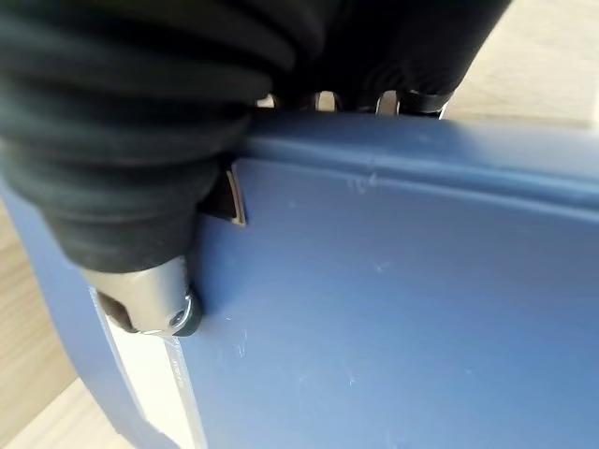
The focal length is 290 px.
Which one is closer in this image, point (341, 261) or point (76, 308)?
point (341, 261)

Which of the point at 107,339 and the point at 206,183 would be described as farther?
the point at 107,339

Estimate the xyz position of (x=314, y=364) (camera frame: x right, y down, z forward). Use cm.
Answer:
(1.0, 3.9, 9.2)

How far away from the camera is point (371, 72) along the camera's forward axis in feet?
0.23

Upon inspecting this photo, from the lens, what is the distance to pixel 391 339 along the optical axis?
0.250 feet

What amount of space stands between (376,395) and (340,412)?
1.8cm

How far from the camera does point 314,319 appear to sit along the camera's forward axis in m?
0.08

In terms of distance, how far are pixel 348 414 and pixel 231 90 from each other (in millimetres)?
100

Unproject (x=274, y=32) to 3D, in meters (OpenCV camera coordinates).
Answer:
(-0.002, -0.036, 0.052)

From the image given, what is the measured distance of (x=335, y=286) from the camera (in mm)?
75

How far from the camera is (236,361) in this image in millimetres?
106

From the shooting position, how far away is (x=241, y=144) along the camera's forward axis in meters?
0.07

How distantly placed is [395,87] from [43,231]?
0.514ft

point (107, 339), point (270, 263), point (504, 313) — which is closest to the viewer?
point (504, 313)

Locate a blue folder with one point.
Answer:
[393,309]

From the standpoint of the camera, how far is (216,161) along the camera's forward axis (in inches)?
2.83

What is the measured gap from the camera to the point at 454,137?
0.203 feet

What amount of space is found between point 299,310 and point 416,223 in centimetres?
3.9
